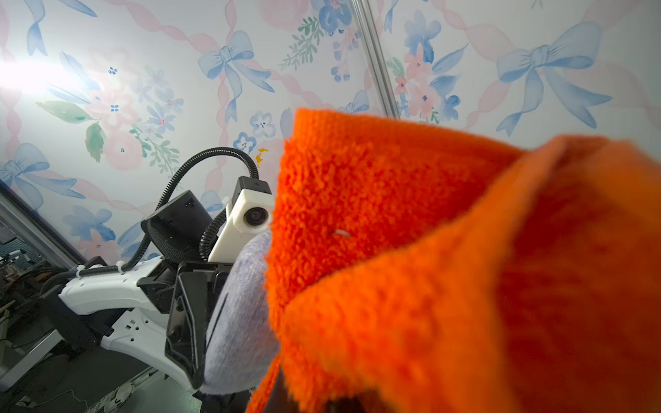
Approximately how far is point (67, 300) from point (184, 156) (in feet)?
1.223

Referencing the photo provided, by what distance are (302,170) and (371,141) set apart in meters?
0.019

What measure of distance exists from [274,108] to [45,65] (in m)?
0.491

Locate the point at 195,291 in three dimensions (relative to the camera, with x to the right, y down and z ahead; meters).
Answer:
(-0.092, 0.060, 0.176)

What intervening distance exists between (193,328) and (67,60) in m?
0.684

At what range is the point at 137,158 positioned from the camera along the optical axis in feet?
1.935

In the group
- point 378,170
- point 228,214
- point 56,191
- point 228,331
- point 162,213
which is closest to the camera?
point 378,170

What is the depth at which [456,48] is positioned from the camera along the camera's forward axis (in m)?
0.508

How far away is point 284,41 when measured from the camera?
0.632 meters

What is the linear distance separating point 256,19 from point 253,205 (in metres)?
0.612

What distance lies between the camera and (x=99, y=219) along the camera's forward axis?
0.607 meters

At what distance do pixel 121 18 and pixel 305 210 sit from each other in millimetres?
724

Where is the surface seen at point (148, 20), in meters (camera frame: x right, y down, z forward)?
(-0.378, -0.392, 0.520)

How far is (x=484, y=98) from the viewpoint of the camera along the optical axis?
0.506 m

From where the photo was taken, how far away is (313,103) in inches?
27.65

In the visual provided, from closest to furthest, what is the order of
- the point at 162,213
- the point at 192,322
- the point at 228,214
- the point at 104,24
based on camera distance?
the point at 192,322 → the point at 228,214 → the point at 162,213 → the point at 104,24

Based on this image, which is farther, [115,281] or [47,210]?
[47,210]

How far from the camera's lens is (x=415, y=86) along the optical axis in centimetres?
65.6

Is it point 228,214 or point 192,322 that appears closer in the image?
point 192,322

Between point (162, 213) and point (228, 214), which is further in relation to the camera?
point (162, 213)

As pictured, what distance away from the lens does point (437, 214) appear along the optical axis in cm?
5.8

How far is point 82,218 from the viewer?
1.958 feet

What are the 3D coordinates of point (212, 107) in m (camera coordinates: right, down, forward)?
(-0.272, -0.245, 0.610)
